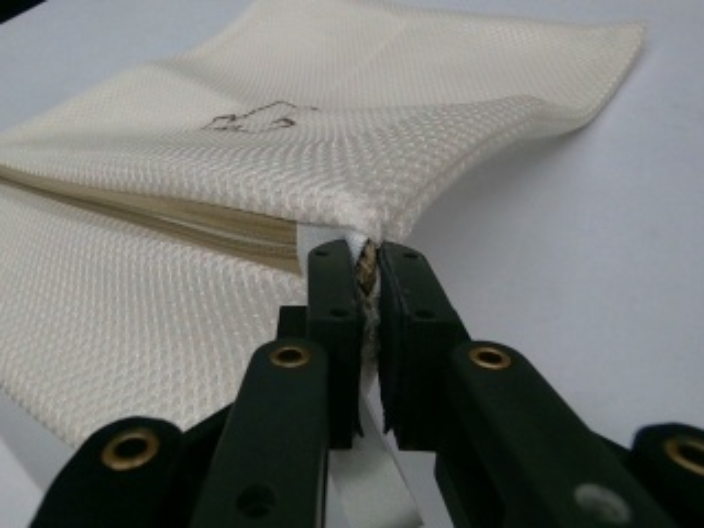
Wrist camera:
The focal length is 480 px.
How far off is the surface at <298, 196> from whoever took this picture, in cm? 12cm
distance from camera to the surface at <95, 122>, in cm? 29cm
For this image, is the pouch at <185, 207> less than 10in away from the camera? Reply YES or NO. YES
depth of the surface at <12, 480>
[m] 0.16m
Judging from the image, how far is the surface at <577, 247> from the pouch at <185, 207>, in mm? 153mm
